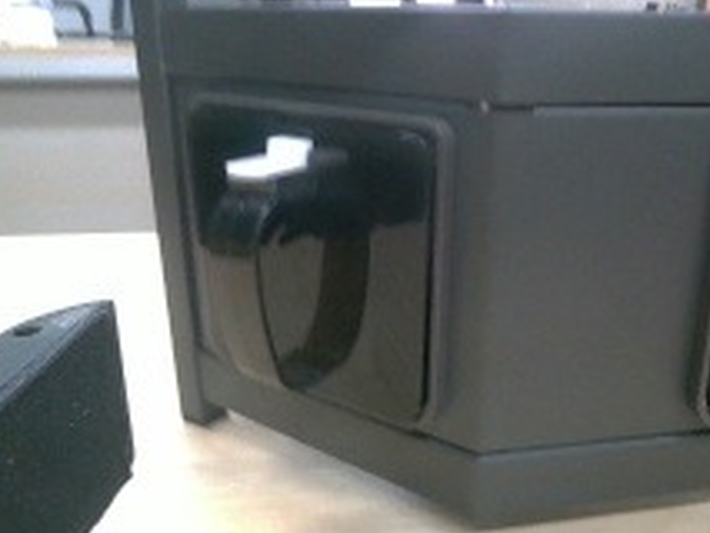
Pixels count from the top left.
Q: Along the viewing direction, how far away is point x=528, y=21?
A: 15.9 cm
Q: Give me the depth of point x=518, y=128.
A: 16.7 cm
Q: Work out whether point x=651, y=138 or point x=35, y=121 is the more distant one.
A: point x=35, y=121
